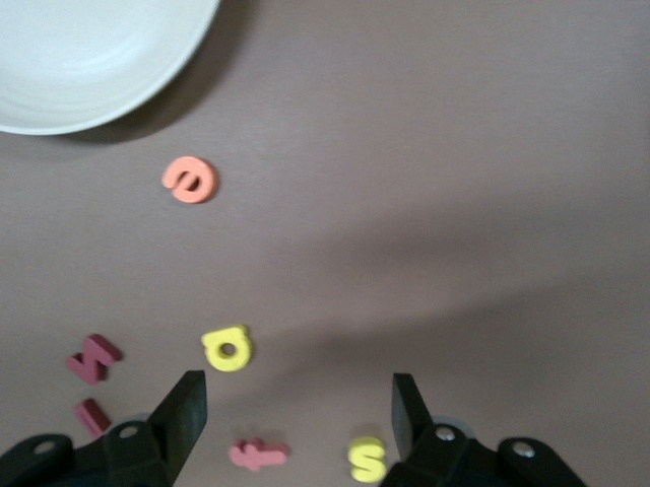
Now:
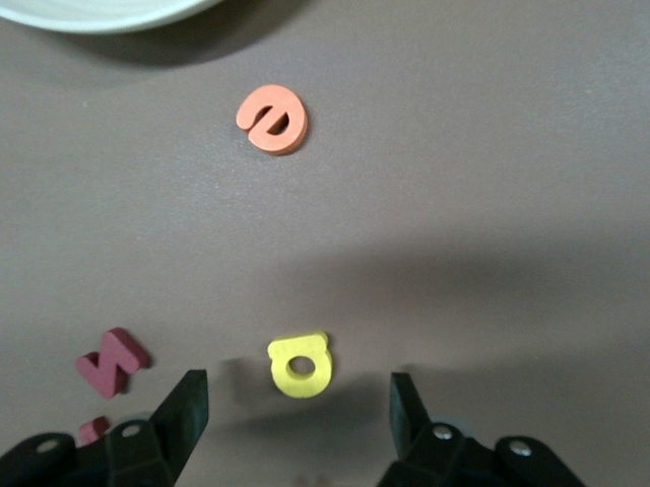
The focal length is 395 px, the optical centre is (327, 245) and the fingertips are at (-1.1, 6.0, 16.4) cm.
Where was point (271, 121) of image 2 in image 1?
[188, 181]
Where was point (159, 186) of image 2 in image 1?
[113, 230]
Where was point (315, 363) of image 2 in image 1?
[237, 347]
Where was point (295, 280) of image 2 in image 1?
[218, 289]
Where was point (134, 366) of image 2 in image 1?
[109, 360]
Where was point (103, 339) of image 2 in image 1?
[84, 343]
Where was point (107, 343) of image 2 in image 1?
[87, 345]
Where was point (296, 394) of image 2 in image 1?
[226, 369]
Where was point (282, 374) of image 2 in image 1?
[214, 356]
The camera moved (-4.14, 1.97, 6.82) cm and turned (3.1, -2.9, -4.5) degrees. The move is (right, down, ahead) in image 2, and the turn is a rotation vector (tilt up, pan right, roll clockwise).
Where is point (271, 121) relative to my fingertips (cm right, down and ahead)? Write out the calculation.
Same point in image 1: (188, 181)
Lens distortion: small
With the camera's turn undone = (188, 181) rotated by (-3.1, 2.9, 4.5) degrees = (216, 194)
Shift in y = 194 − 121 = 73 px
Pixels from centre = 194 − 245 = -51 px
Depth = (focal length × move down − pixels from centre × move ahead) ÷ shift = (395 × 1.97 − (-51) × 6.82) ÷ 73 = (778.15 − (-347.82)) ÷ 73 = 1125.97 ÷ 73 = 15.4 cm
Right of the camera = (x − centre x) × depth ÷ focal length = (271 − 327) × 15.4 ÷ 395 = -2.2 cm
Down from the camera = (y − centre y) × depth ÷ focal length = (121 − 245) × 15.4 ÷ 395 = -4.8 cm
Offset = (right, down, depth) − fingertips = (-2.2, -4.8, 15.4) − (-1.1, 6.0, 16.4) = (-1.1, -10.8, -1.0) cm
Would closing now pinch that exact spot? no
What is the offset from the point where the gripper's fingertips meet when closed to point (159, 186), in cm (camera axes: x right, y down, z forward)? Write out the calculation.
Same point in image 1: (113, 230)
Lens distortion: small
With the camera's turn undone = (113, 230) rotated by (-3.1, 2.9, 4.5) degrees = (139, 236)
Shift in y = 236 − 186 = 50 px
Pixels from centre = 236 − 245 = -9 px
Depth = (focal length × move down − pixels from centre × move ahead) ÷ shift = (395 × 1.97 − (-9) × 6.82) ÷ 50 = (778.15 − (-61.38)) ÷ 50 = 839.53 ÷ 50 = 16.8 cm
Right of the camera = (x − centre x) × depth ÷ focal length = (159 − 327) × 16.8 ÷ 395 = -7.1 cm
Down from the camera = (y − centre y) × depth ÷ focal length = (186 − 245) × 16.8 ÷ 395 = -2.5 cm
Offset = (right, down, depth) − fingertips = (-7.1, -2.5, 16.8) − (-1.1, 6.0, 16.4) = (-6.0, -8.5, 0.4) cm
Would closing now pinch that exact spot? no
